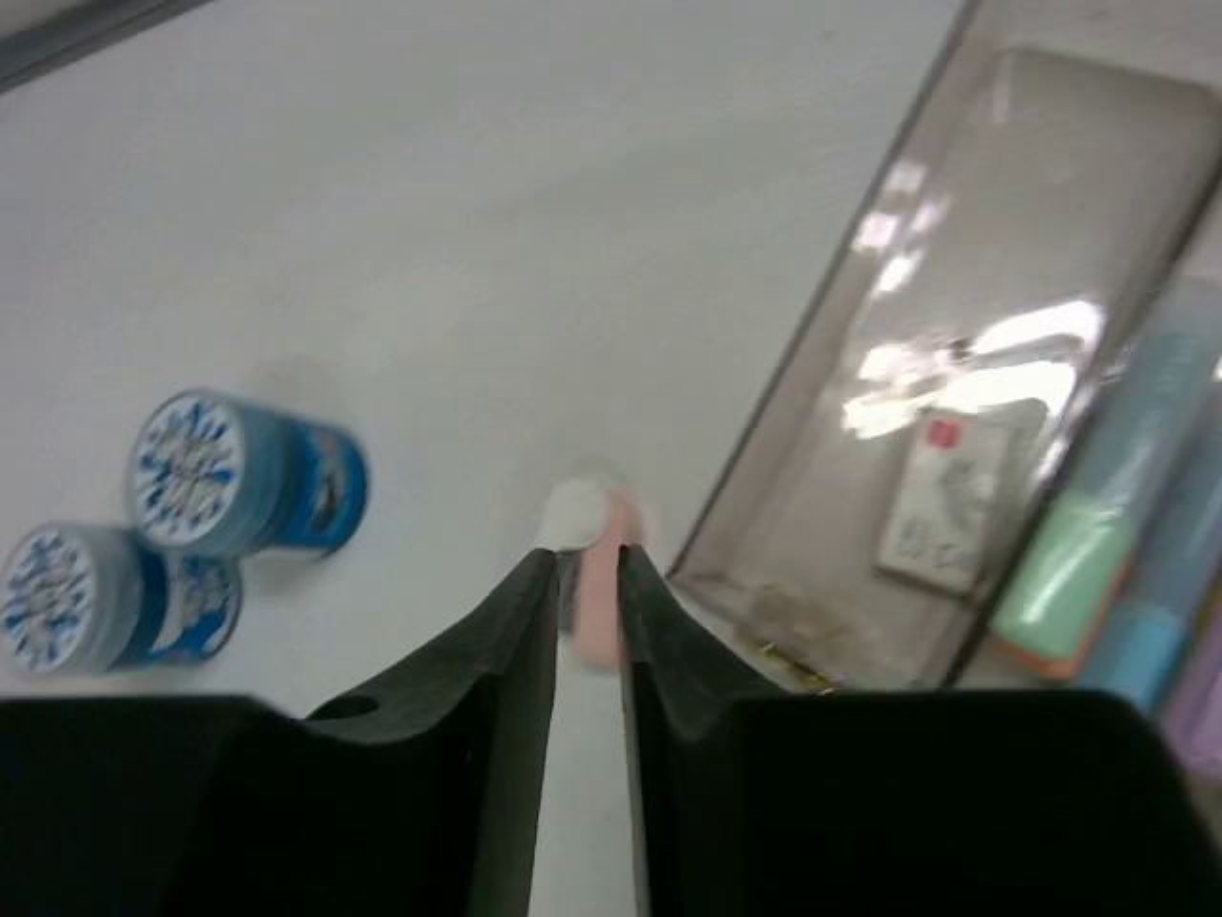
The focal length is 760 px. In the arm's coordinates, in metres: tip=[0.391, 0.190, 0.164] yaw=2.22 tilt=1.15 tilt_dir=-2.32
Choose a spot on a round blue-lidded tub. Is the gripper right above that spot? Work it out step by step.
Round blue-lidded tub: at (231, 478)
Spot straight below the gripper: (743, 600)
Error right in the picture ≈ -0.171 m
Error up in the picture ≈ 0.046 m
Picture right, in the arm's axes = (cos(yaw), sin(yaw)) = (cos(2.22), sin(2.22)) = (-0.605, 0.797)
Picture up, in the arm's axes = (-sin(yaw), cos(yaw)) = (-0.797, -0.605)
Move = error right × picture right + error up × picture up = -0.171 × (-0.605, 0.797) + 0.046 × (-0.797, -0.605) = (0.067, -0.164) m
Goal = tip + move = (0.391, 0.190) + (0.067, -0.164) = (0.458, 0.026) m
Length of the move = √(0.067² + (-0.164)²) = 0.177 m
Lined up (within 0.02 m)? 0.177 ≥ 0.02, so no
